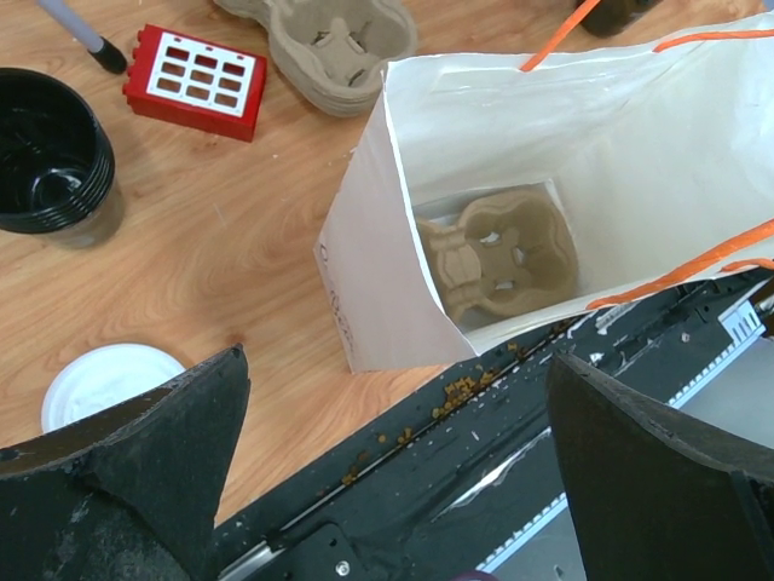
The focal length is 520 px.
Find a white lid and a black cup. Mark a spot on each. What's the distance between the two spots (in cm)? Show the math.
White lid: at (126, 368), depth ≈ 37.0 cm
Black cup: at (12, 145), depth ≈ 33.6 cm
Difference in the image plane ≈ 16.0 cm
Depth difference = 37.0 - 33.6 = 3.4 cm
Distance = √(difference in the image plane² + depth difference²) = √(16.0² + 3.4²) = 16.4 cm
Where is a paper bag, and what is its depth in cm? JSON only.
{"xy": [675, 144], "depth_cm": 32.2}
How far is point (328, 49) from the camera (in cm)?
44.8
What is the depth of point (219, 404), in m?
0.123
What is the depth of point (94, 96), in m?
0.420
